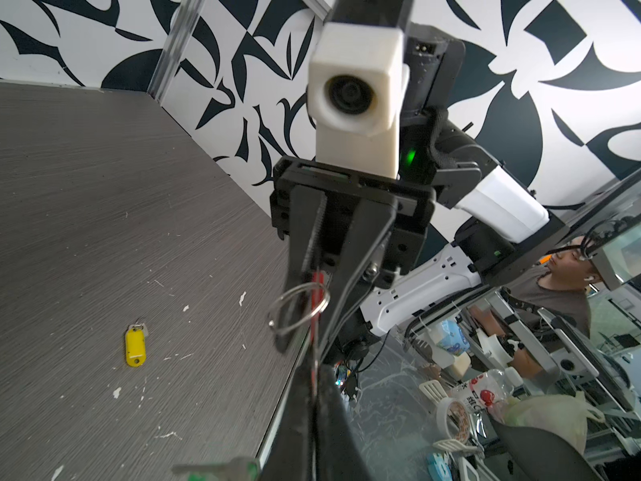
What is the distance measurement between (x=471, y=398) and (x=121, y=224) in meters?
0.89

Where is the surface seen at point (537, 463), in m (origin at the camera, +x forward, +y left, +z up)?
(1.148, -0.872, -0.840)

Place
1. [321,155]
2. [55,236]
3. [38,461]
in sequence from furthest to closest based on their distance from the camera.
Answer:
1. [55,236]
2. [38,461]
3. [321,155]

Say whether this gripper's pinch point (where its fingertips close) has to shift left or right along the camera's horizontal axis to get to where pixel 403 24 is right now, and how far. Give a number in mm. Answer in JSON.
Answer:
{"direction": "right", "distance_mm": 34}

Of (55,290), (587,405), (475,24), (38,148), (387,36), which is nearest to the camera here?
(387,36)

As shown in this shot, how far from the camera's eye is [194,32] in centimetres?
69.8

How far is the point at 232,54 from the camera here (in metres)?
0.69

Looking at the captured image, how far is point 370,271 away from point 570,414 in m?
1.52

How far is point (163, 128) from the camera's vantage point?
68.2 centimetres

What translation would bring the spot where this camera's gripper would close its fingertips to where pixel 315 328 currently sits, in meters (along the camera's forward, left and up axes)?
(0.026, -0.001, 0.011)

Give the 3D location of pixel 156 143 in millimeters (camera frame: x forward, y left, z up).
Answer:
(626, 397, 219)

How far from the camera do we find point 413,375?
75.0 cm

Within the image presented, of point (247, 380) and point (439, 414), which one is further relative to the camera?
point (439, 414)

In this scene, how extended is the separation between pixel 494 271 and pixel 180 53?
0.90 meters

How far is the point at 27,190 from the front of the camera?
0.37m

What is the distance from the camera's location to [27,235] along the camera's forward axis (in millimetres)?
342

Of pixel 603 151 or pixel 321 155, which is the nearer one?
pixel 321 155

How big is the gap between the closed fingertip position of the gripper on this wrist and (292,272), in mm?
49

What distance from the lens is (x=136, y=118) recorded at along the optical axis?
634mm

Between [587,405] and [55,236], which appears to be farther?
[587,405]

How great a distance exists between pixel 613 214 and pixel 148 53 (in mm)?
1160

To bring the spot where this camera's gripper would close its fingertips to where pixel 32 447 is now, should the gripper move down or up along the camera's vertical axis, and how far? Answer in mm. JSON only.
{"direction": "down", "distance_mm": 135}

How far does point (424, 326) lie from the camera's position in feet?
2.67

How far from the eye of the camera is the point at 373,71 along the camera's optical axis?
3.50 inches

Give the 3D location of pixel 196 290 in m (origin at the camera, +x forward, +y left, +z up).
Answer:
(0.467, 0.217, -0.081)

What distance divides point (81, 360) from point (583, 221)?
92.7 cm

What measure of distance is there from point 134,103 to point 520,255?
87.9cm
